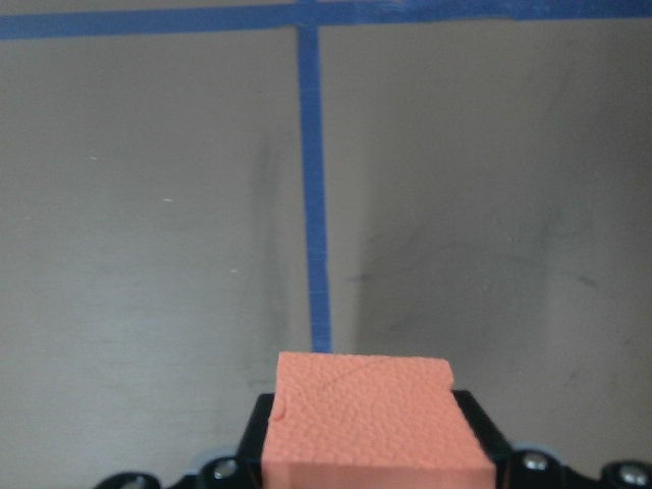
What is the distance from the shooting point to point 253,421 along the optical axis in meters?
0.122

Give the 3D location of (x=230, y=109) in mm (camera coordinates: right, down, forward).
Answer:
(-43, -61, 213)

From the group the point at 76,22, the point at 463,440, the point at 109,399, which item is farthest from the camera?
the point at 109,399

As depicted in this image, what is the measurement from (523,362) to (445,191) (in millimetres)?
96

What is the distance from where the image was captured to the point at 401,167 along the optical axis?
0.715ft

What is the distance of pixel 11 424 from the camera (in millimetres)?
243

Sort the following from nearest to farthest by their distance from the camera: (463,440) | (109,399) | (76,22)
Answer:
1. (463,440)
2. (76,22)
3. (109,399)

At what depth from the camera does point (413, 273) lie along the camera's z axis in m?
0.228

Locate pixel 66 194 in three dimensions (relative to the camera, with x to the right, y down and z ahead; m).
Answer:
(-0.121, -0.024, 0.220)

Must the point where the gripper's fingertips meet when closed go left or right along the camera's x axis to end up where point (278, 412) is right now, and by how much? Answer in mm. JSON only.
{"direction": "left", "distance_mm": 25}

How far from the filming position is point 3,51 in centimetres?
20.7

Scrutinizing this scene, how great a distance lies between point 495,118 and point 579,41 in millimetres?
48

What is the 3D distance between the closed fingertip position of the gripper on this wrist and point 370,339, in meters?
0.076

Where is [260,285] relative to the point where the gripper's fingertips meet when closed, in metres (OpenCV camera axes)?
(-0.045, -0.039, 0.068)

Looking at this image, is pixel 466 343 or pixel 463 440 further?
pixel 466 343

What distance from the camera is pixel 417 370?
14.4cm

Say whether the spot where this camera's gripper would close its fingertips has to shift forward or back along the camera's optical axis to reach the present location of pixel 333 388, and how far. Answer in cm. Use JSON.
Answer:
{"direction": "back", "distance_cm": 2.6}

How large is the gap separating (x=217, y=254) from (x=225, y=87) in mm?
77

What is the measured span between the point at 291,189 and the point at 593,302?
0.156 m

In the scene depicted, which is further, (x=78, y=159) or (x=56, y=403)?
(x=56, y=403)

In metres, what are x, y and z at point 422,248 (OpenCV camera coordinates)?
(0.045, 0.001, 0.226)

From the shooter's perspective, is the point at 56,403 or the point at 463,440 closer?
the point at 463,440

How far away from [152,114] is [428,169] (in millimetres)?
128

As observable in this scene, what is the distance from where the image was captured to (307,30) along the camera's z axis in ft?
0.677

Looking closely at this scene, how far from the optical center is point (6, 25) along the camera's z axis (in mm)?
205

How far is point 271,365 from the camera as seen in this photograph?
0.237m

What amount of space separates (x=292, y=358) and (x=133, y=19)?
0.162 metres
